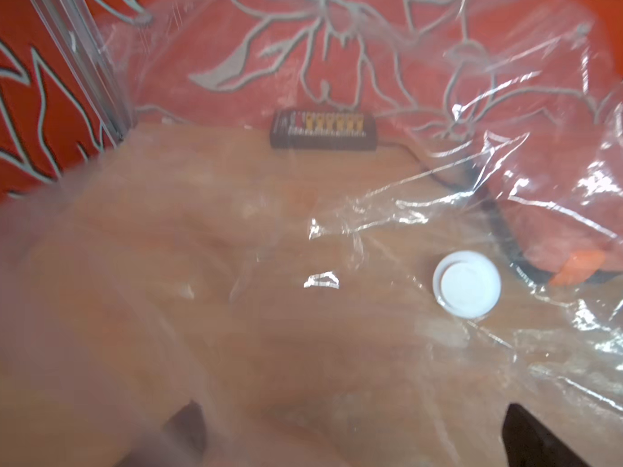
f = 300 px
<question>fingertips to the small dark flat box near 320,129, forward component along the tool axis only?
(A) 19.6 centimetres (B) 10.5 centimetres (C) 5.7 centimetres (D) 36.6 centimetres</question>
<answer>D</answer>
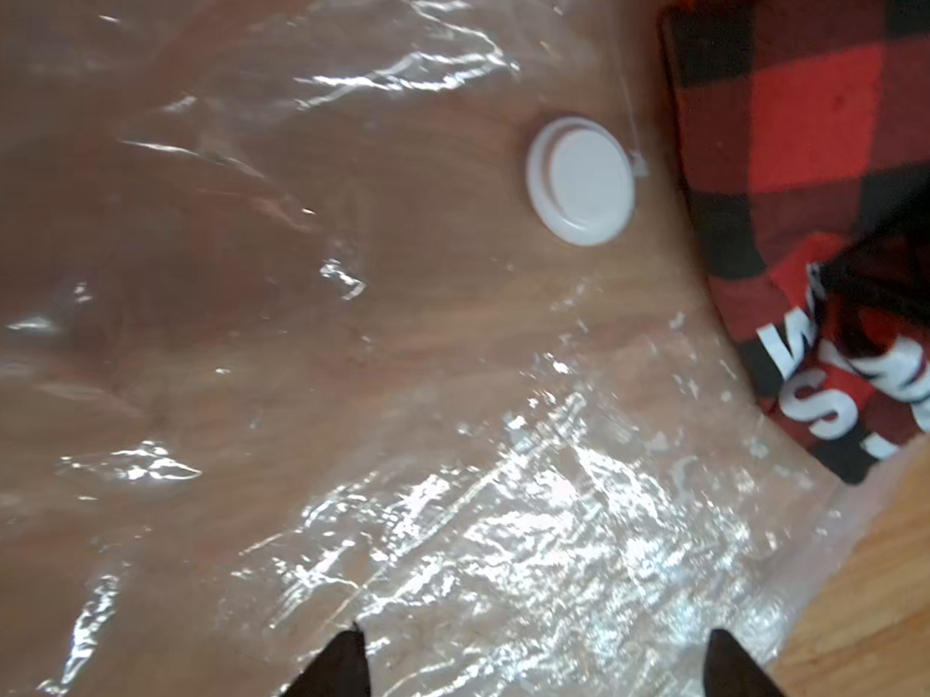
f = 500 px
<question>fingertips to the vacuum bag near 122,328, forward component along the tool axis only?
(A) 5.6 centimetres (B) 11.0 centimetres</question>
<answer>B</answer>
